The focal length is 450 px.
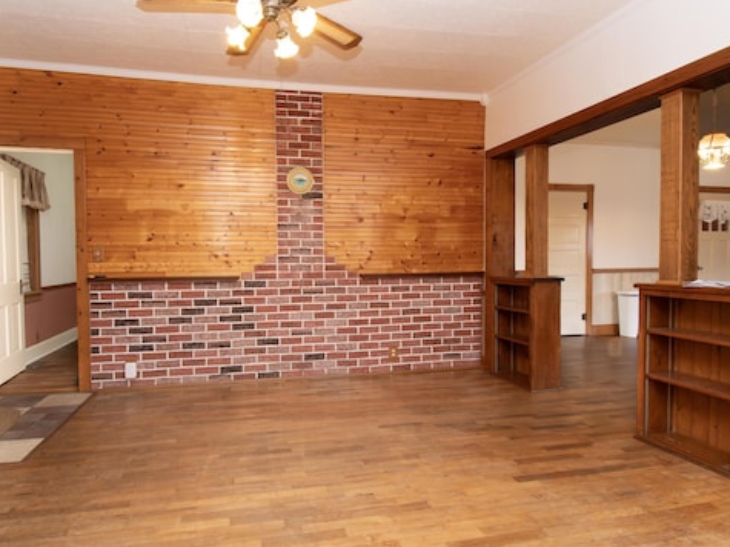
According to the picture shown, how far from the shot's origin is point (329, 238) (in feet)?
14.3

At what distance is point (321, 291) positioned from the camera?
4377 millimetres

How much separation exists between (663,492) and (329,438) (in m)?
1.78

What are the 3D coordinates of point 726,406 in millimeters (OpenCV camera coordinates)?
(2061, 768, 2823)

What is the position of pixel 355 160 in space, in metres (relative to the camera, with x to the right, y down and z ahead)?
(-0.11, -1.11, 4.40)

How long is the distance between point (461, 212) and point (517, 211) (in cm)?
62

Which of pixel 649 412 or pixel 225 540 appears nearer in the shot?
pixel 225 540

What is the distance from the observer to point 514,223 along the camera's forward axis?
4.83m

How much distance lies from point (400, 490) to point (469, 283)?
2.91m

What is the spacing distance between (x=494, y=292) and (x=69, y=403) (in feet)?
13.3

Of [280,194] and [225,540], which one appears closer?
[225,540]

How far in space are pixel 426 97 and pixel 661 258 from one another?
2637mm

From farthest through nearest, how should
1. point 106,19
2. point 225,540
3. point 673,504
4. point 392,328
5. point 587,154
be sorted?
point 587,154 > point 392,328 > point 106,19 > point 673,504 > point 225,540

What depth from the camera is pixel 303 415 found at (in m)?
3.31

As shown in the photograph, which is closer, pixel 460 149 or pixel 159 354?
pixel 159 354

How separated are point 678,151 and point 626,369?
2.73 meters

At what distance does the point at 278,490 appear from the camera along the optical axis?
222cm

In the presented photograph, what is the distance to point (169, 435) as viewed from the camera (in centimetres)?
286

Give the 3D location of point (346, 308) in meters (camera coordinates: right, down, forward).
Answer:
(-0.20, 0.35, 4.45)

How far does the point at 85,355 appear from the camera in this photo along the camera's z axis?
12.2ft

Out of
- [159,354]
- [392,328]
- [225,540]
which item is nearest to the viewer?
[225,540]

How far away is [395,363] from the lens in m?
4.60

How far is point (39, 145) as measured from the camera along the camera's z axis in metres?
3.56
